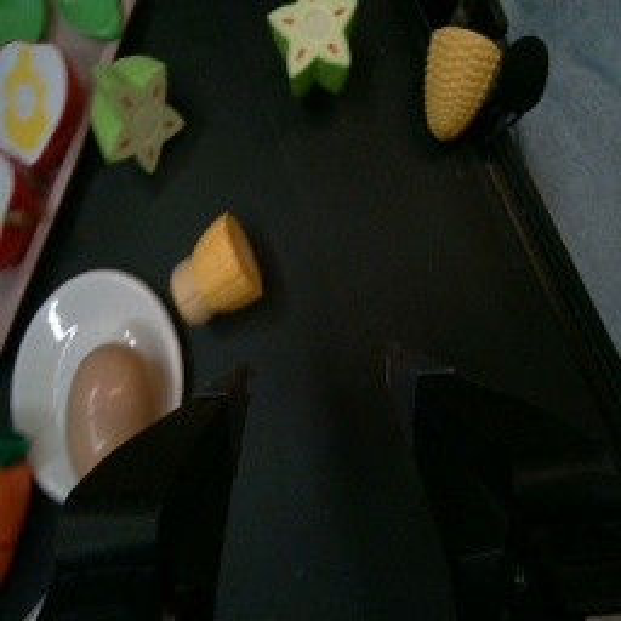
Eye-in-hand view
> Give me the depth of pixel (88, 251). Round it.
That's 24 cm.
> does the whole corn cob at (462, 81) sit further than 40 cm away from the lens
No
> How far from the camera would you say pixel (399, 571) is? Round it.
About 21 cm from the camera.
